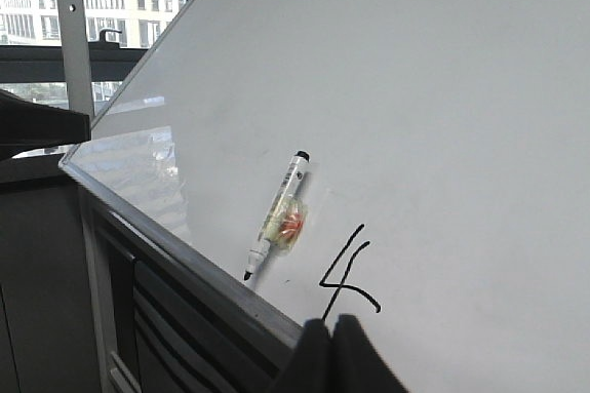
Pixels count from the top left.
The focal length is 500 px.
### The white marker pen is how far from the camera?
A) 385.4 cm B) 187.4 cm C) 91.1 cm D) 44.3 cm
D

